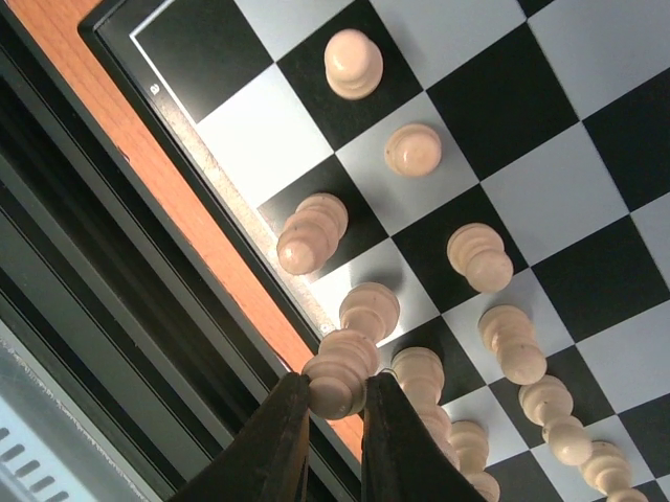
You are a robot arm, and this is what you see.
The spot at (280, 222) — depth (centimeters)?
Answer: 13.5 cm
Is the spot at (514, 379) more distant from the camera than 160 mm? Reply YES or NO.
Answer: NO
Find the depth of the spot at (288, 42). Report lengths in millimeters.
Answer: 119 mm
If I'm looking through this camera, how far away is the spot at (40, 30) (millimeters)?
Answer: 143 mm
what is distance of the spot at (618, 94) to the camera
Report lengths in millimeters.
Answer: 112 mm
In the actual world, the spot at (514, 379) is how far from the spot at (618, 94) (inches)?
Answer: 3.3 in
